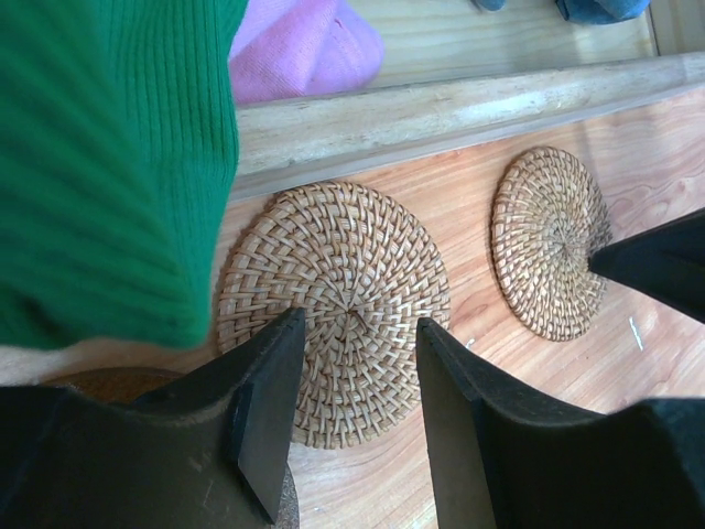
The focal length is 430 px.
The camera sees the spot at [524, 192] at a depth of 0.227 m.
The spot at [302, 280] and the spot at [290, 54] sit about 0.077 m from each other.
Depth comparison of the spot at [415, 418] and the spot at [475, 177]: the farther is the spot at [475, 177].
